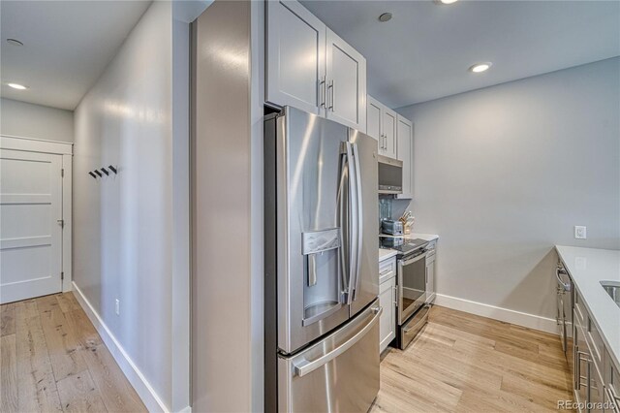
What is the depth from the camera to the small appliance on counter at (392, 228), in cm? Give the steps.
Opposite edges: (380, 225), (403, 228)
Real span across the view ≈ 28.1 cm
Apparent span = √((403 - 380)² + (228 - 225)²) = 23 px
Focal length ≈ 270 px
Depth = focal length × real span / apparent span = 270 × 28.1 / 23 = 329.9 cm
